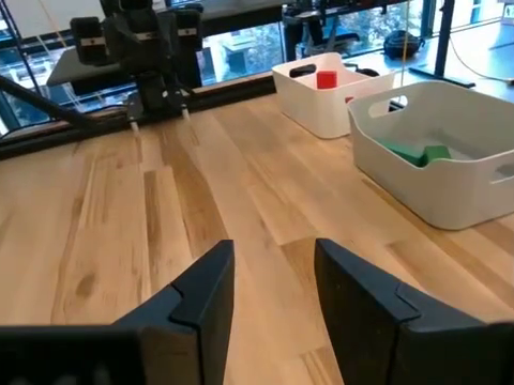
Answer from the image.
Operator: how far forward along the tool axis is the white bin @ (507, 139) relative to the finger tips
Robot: ~28.9 centimetres.
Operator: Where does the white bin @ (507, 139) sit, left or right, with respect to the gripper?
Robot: Right.
